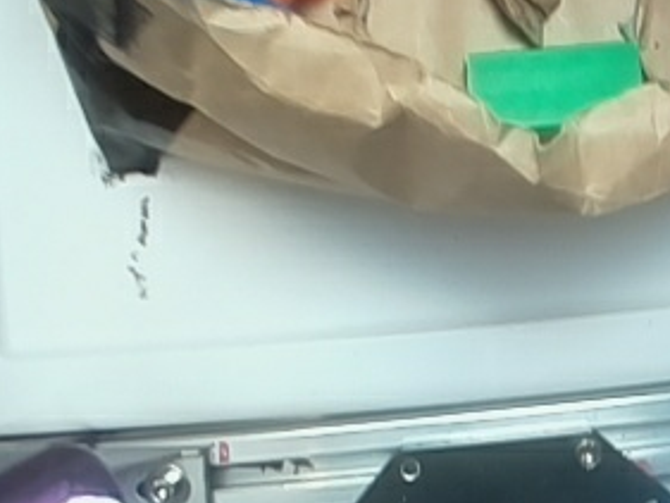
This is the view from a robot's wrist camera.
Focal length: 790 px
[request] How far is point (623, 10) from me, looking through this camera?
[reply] 270mm
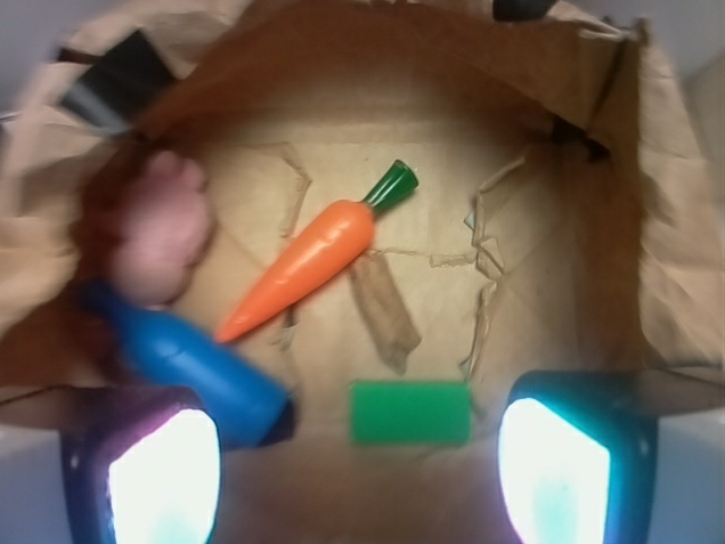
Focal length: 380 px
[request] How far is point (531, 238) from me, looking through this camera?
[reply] 202mm
